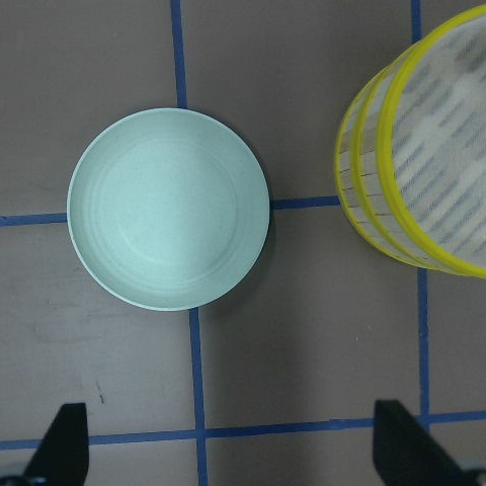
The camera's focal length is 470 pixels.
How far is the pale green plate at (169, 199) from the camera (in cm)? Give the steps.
Real span ≈ 19.8 cm
Edge pixels: (168, 108), (168, 309)
Span in the image = 309 - 108 = 201 px
Distance = focal length * real span / span in the image = 470 * 19.8 / 201 = 46.3 cm
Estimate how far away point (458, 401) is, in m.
0.499
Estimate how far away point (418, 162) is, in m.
0.398
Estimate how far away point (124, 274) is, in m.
0.481
